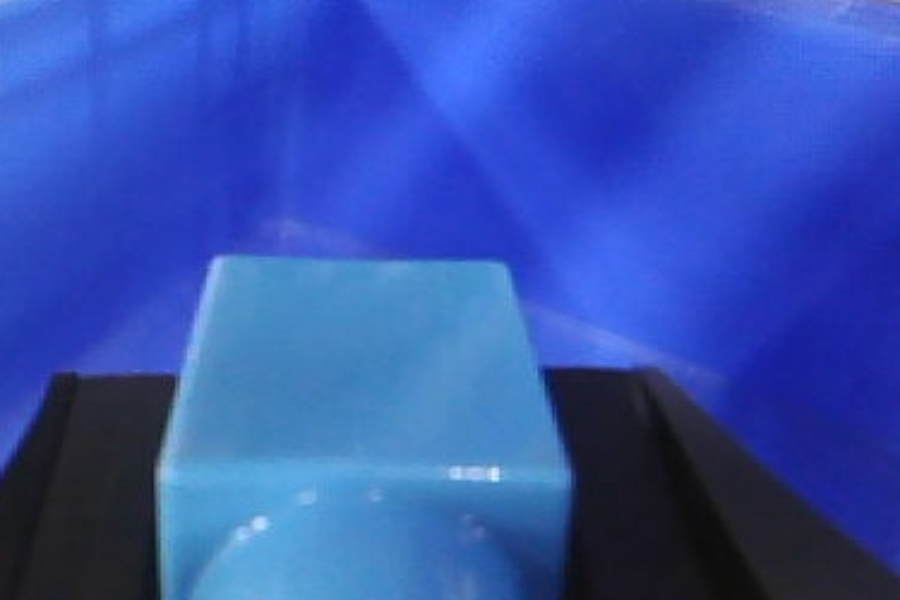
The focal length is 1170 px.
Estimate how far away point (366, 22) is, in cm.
50.1
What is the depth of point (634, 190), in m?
0.47
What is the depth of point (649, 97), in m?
0.45
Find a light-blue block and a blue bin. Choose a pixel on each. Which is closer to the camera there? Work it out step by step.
Light-blue block: pixel (363, 469), depth ≈ 8.4 cm
Blue bin: pixel (817, 212), depth ≈ 43.6 cm
Comparison: 8.4 < 43.6
Closer: light-blue block
